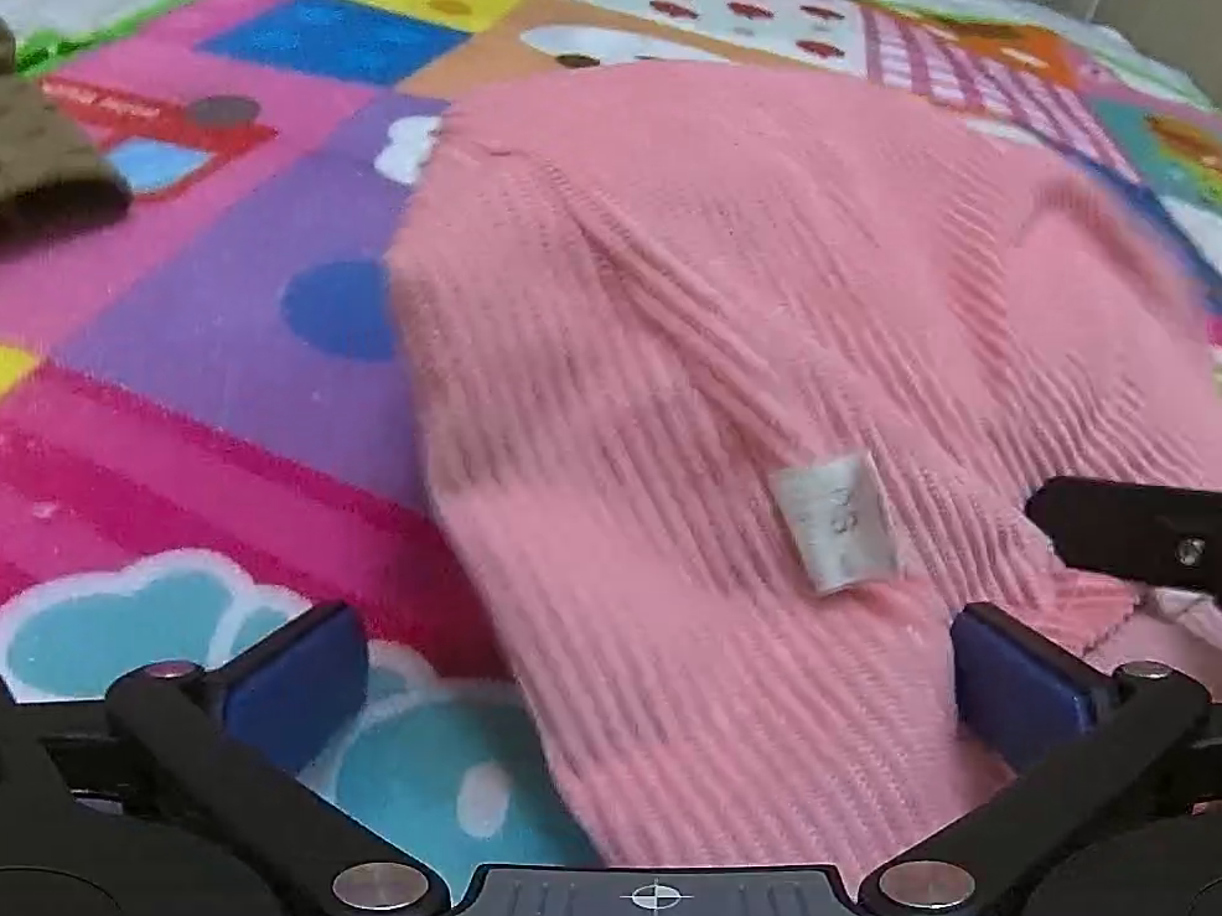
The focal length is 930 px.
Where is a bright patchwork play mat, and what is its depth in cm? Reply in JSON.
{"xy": [30, 367], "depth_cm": 16.3}
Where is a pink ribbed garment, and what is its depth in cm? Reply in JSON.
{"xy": [749, 367], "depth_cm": 12.8}
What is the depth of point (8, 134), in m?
0.22
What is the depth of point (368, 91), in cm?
33.2
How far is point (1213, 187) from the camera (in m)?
0.55
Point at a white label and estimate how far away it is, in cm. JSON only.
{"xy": [832, 521], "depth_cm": 12.5}
